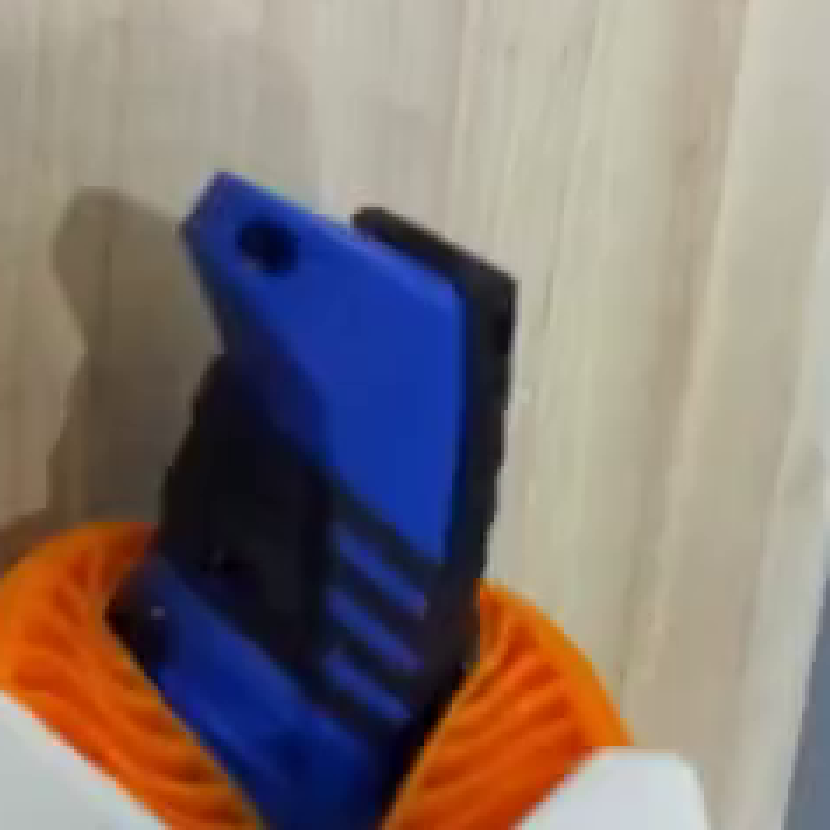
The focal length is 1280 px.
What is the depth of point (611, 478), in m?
0.295
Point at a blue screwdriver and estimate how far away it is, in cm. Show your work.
Location: (320, 572)
Edge pixels: (146, 561), (471, 617)
Size in pixels = √((471 - 146)² + (617 - 561)²) = 330 px
Physical size ≈ 4.4 cm
Depth = focal length · physical size / size in pixels = 1280 · 4.4 / 330 = 17.1 cm
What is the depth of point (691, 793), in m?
0.153
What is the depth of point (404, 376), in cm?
16.0
